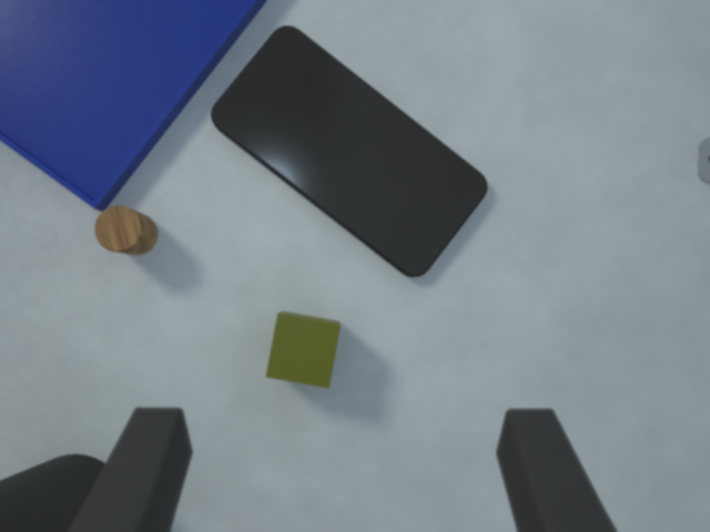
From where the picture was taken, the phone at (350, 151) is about 30 cm away.
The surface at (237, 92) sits 29 cm from the camera.
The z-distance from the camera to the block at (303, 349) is 27 cm.
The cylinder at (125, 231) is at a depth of 27 cm.
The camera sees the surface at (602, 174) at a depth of 31 cm.
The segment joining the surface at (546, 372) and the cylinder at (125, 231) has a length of 24 cm.
